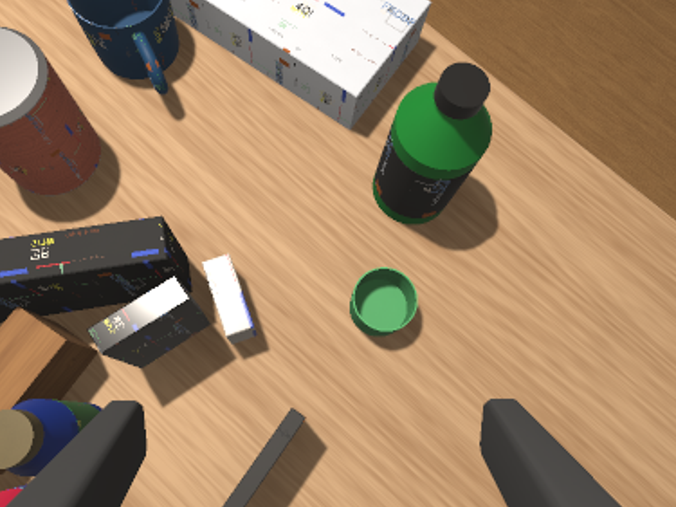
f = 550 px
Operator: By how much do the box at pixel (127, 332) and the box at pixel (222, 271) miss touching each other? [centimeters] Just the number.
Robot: 1.0
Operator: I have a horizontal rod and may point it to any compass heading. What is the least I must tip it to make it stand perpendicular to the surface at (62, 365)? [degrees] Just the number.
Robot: 1
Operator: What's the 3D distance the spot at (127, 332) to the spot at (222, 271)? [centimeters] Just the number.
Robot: 8.7
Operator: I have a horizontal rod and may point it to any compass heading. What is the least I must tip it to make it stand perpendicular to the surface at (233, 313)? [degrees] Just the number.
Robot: 90
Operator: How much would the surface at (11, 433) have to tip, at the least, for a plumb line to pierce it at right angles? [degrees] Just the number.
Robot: 0
